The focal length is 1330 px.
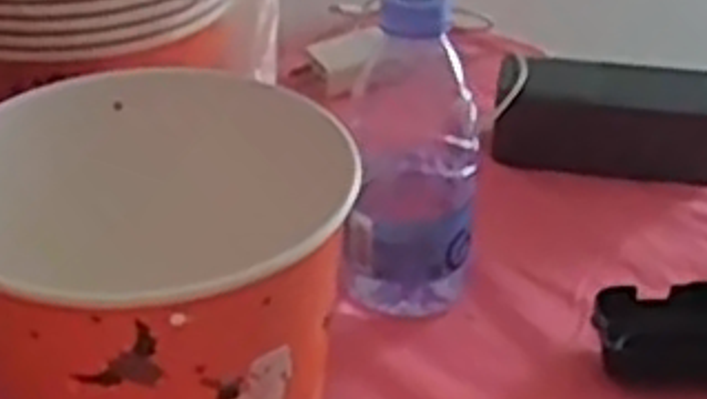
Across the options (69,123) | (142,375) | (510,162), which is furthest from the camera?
(510,162)

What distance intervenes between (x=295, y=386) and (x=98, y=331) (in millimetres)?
91

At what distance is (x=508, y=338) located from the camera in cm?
63.3

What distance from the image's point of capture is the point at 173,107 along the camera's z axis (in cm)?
57.5

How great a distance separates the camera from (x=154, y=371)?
18.52 inches

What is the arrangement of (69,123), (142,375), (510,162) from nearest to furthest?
1. (142,375)
2. (69,123)
3. (510,162)

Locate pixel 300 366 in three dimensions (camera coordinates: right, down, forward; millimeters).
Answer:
(-20, 64, 513)

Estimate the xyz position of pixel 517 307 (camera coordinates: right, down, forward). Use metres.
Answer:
(0.081, 0.053, 0.652)

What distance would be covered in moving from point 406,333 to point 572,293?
88mm

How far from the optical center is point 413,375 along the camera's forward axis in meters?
0.609

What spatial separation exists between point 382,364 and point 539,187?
0.582 feet

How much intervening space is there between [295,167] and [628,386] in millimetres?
178

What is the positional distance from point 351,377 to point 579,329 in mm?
113

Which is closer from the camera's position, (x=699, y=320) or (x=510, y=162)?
(x=699, y=320)

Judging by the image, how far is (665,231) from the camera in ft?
2.294

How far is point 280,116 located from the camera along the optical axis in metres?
0.567

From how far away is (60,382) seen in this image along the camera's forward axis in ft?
1.562

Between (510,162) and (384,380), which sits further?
(510,162)

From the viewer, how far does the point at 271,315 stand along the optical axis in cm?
47.7

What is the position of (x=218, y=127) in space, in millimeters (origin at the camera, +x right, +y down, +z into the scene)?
(-59, -31, 577)

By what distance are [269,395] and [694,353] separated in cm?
21.5

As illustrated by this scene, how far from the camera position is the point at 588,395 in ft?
1.960
